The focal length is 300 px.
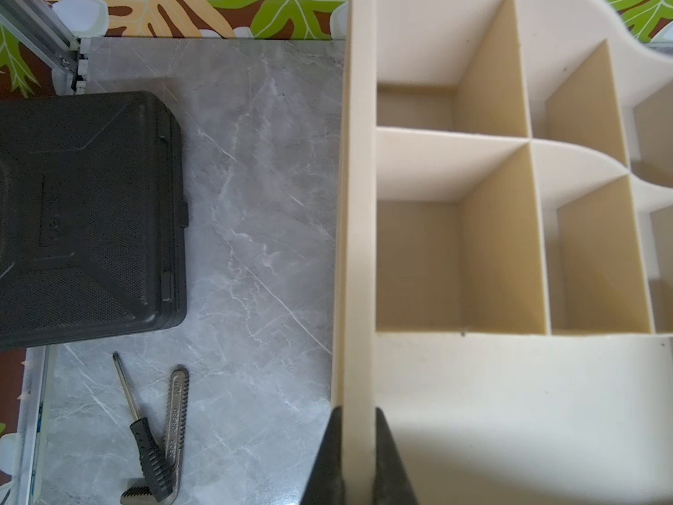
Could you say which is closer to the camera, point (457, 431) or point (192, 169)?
point (457, 431)

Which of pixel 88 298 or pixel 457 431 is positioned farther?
pixel 88 298

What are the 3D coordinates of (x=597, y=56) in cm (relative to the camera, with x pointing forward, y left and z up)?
(14.2, -12.8, 8.9)

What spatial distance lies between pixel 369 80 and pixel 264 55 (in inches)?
15.40

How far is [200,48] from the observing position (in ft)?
1.359

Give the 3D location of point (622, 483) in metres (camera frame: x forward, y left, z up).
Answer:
(0.140, -0.141, -0.106)

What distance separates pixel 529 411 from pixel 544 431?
11 mm

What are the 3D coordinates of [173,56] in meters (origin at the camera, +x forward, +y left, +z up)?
(0.411, 0.210, 0.238)

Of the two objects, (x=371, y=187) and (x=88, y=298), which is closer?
(x=371, y=187)

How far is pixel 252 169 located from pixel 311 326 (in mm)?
193

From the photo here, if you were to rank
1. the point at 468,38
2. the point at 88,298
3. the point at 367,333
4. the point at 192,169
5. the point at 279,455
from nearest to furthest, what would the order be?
the point at 367,333 → the point at 468,38 → the point at 88,298 → the point at 279,455 → the point at 192,169

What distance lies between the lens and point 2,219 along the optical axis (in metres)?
0.303

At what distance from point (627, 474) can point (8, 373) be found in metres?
0.551

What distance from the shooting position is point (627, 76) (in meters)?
0.150

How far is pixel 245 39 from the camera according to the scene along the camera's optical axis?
41.9 cm

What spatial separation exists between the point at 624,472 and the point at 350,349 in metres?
0.172

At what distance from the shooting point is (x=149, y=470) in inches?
11.93

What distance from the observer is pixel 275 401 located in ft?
1.100

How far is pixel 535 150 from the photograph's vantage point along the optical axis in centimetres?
12.0

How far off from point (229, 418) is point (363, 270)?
321mm

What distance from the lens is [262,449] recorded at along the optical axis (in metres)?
0.327

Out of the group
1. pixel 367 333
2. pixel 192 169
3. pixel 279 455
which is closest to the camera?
pixel 367 333

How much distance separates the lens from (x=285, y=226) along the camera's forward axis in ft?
1.219
